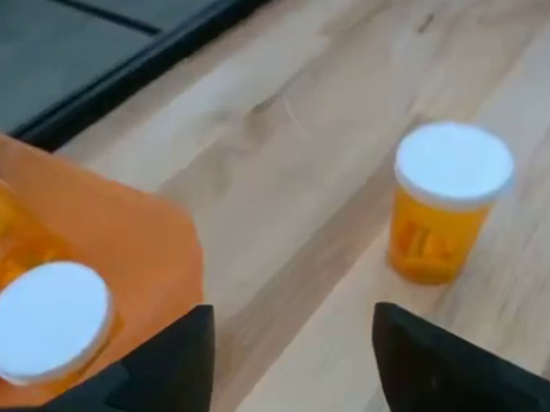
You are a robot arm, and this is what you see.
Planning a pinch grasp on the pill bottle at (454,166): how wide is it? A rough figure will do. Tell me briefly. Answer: Just about 4 centimetres.
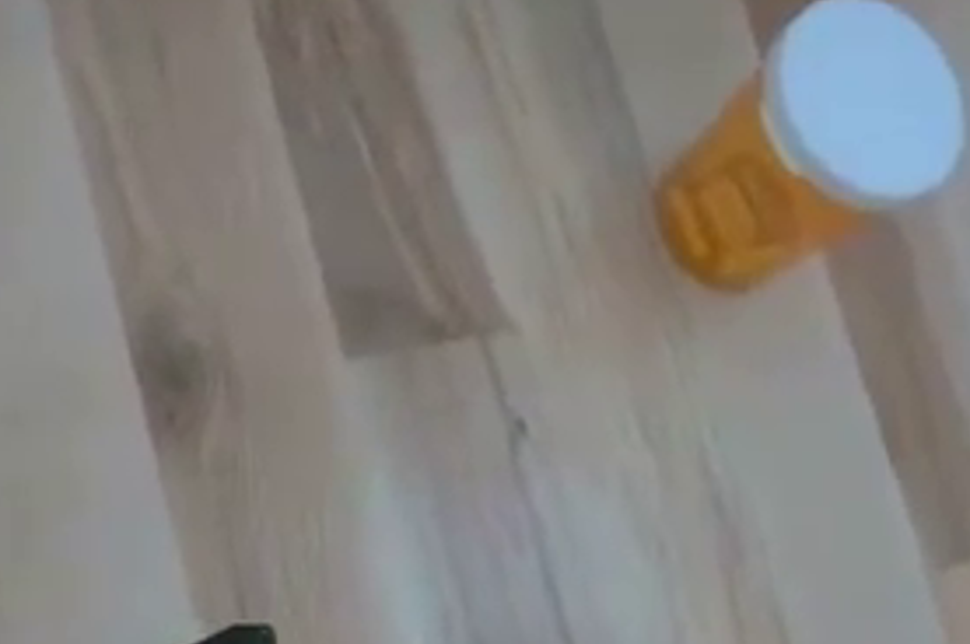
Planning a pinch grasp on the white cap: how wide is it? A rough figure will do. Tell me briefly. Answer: Just about 4 centimetres.
